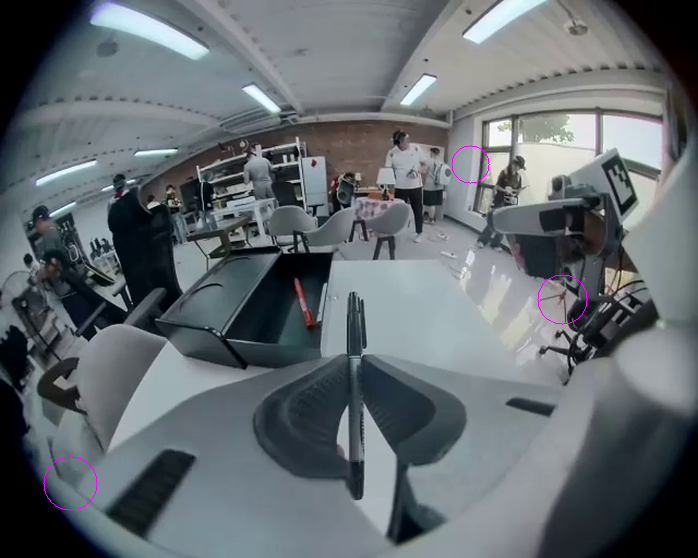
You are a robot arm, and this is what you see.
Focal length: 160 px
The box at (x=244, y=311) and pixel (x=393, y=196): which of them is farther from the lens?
pixel (x=393, y=196)

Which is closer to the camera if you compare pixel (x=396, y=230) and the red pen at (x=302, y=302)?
red pen at (x=302, y=302)

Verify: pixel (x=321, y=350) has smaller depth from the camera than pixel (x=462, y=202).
Yes.

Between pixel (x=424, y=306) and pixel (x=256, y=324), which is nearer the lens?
pixel (x=256, y=324)

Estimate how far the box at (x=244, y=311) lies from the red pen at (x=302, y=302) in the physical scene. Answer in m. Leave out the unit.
0.100

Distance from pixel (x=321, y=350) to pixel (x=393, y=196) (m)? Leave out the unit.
2.119

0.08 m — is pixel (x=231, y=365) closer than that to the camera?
No.

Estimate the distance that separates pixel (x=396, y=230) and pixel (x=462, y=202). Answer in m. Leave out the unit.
3.584

